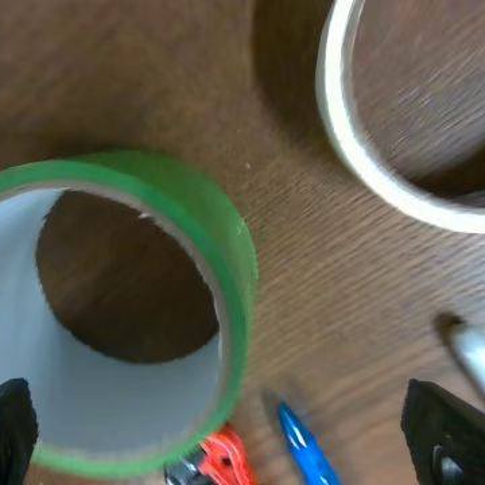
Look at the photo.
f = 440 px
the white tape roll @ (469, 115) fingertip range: 11 cm
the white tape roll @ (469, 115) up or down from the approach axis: up
